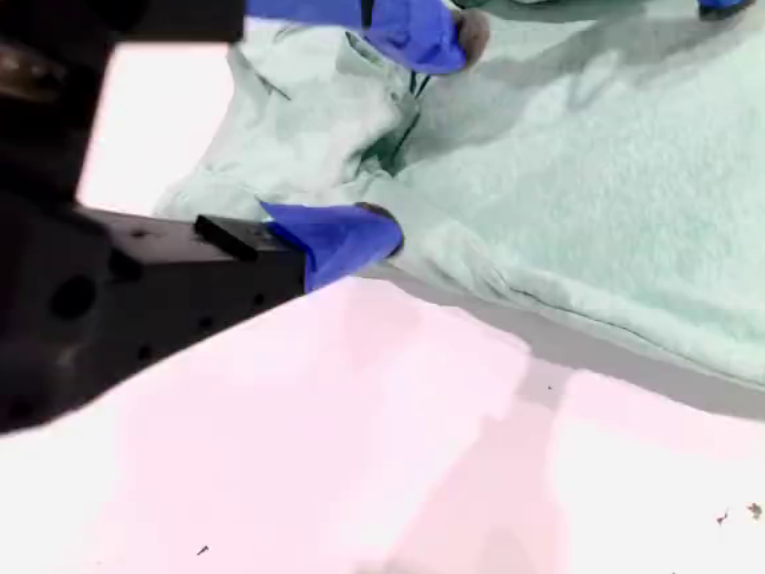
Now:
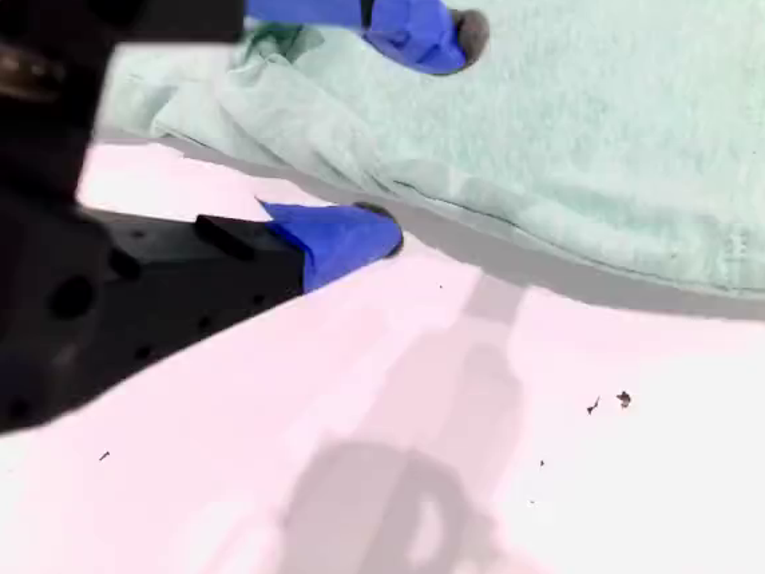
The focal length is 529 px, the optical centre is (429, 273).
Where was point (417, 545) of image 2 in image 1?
out of view
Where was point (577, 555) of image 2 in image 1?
out of view
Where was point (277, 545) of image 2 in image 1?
out of view
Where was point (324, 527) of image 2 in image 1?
out of view
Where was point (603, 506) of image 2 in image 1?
out of view
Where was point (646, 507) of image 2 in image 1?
out of view
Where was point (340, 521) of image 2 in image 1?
out of view
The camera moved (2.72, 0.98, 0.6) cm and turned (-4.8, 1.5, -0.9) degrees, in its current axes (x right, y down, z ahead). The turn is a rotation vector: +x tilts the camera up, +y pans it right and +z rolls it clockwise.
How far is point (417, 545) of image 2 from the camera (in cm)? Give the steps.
Same point in image 1: out of view, so can't triangulate
Depth by eye ~ 12.1 cm
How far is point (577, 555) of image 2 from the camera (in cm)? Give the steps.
Same point in image 1: out of view, so can't triangulate
Depth by eye ~ 10.1 cm
